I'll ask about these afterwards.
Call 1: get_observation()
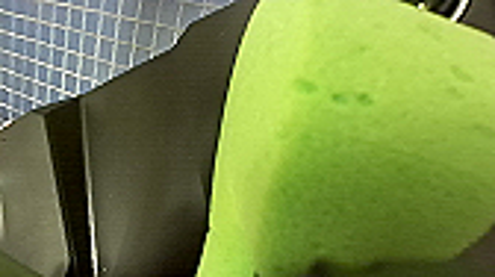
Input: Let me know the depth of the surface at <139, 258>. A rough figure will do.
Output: 283 mm
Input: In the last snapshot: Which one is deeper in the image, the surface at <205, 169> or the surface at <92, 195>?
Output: the surface at <92, 195>
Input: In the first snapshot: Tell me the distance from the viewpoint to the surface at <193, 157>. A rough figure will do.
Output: 256 mm
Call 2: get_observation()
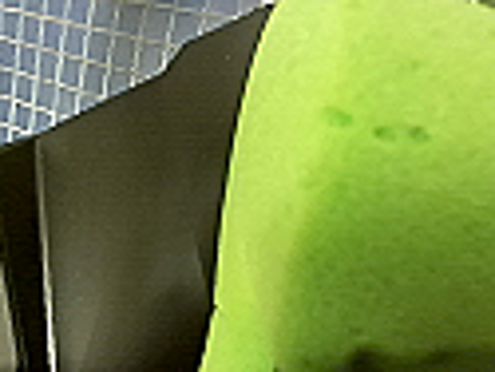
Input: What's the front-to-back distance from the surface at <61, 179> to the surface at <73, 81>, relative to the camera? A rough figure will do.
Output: 273 mm
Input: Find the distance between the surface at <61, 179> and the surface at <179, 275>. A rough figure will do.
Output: 157 mm
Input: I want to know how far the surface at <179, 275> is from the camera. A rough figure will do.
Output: 255 mm
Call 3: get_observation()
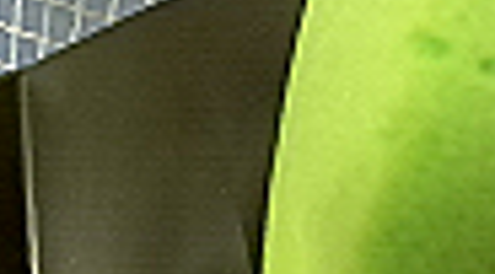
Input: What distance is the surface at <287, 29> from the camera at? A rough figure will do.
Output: 202 mm
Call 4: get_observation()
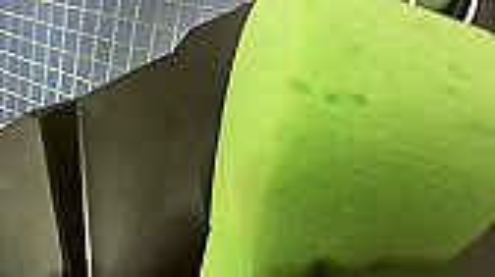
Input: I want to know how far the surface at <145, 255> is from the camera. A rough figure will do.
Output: 272 mm
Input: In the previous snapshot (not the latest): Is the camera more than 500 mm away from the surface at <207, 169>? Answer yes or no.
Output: no
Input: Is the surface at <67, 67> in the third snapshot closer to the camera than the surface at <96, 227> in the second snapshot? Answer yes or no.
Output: no
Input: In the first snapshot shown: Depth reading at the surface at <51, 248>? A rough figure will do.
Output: 302 mm
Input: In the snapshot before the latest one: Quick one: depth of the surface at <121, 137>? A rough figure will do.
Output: 305 mm
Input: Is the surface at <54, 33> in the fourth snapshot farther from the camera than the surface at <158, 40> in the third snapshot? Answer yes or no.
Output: yes
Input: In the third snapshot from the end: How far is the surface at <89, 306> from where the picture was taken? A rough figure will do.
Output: 292 mm
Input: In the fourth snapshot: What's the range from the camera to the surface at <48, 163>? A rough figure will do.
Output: 295 mm
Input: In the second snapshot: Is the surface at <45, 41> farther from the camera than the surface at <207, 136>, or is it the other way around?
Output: the surface at <45, 41>
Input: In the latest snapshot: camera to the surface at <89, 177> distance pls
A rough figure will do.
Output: 313 mm
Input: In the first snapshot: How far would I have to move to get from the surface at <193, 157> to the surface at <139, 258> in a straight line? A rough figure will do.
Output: 132 mm
